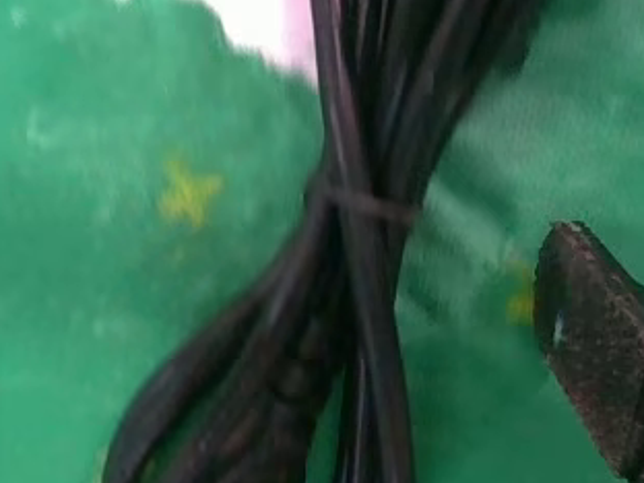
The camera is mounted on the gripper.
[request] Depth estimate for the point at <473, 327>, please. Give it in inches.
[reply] The point at <473, 327> sits about 6.7 in away.
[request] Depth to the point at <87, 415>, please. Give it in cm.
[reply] Depth: 18.5 cm.
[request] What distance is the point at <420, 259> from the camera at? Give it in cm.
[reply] 16.8 cm or so.
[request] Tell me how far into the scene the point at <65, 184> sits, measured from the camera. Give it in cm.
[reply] Roughly 17.5 cm from the viewpoint.
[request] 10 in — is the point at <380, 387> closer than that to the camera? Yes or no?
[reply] yes
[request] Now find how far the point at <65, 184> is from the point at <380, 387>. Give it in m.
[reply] Best guess: 0.073 m.
